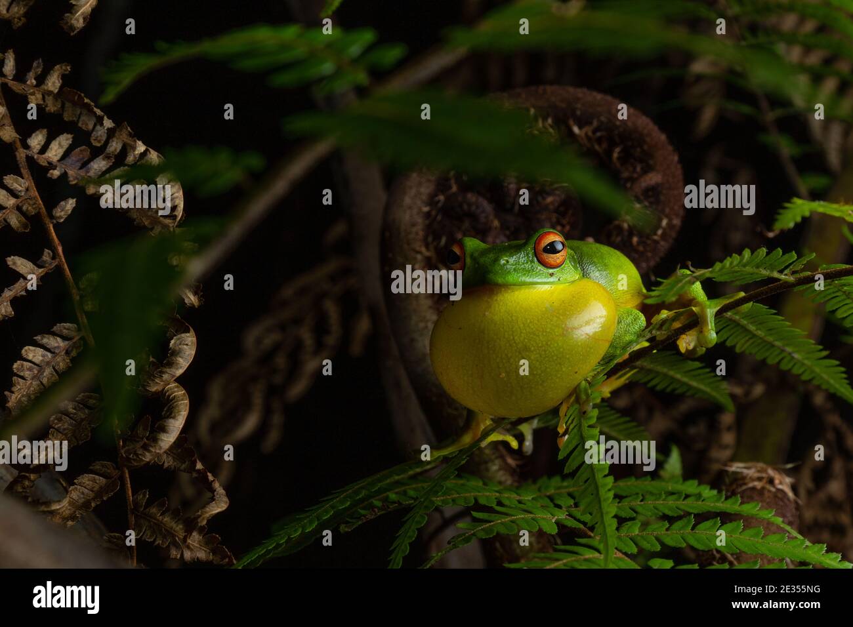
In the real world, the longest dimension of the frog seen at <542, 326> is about 57 millimetres.
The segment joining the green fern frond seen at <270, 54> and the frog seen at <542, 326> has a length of 70 millimetres.
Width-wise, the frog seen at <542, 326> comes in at 33 millimetres.
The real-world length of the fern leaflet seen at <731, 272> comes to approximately 31 millimetres.
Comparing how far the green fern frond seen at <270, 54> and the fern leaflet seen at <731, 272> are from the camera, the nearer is the green fern frond.
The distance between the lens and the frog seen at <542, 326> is 180 millimetres.
